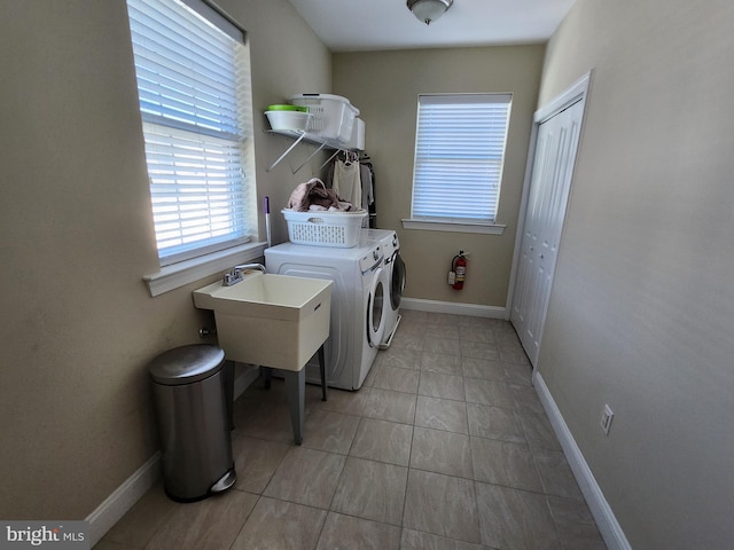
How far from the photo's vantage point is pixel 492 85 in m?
3.02

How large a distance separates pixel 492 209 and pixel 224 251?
2.61 m

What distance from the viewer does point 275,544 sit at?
1.26 m

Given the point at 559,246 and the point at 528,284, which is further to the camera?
the point at 528,284

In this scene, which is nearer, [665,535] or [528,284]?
[665,535]

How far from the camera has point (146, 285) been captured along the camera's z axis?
1.37 metres

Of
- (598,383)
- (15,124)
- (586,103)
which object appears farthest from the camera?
(586,103)

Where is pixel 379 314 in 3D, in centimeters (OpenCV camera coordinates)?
(9, 31, 256)

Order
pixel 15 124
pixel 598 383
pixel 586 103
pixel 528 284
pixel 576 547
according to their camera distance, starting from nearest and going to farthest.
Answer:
pixel 15 124 → pixel 576 547 → pixel 598 383 → pixel 586 103 → pixel 528 284

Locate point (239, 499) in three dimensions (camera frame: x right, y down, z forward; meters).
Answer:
(-0.56, 0.98, 1.44)

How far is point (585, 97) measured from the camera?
73.9 inches

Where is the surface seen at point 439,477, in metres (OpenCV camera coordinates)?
(0.35, 0.97, 1.58)

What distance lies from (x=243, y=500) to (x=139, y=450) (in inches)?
19.7

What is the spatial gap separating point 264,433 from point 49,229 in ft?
4.49

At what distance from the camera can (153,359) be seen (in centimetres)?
143

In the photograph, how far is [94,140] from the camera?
112 cm

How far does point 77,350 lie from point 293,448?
3.53 ft

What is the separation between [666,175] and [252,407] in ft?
7.57

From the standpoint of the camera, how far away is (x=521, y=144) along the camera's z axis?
3.11 m

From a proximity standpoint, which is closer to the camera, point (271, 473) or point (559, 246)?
point (271, 473)

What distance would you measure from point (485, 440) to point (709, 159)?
1.56 meters

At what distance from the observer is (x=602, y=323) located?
4.98ft

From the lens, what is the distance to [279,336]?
1550mm
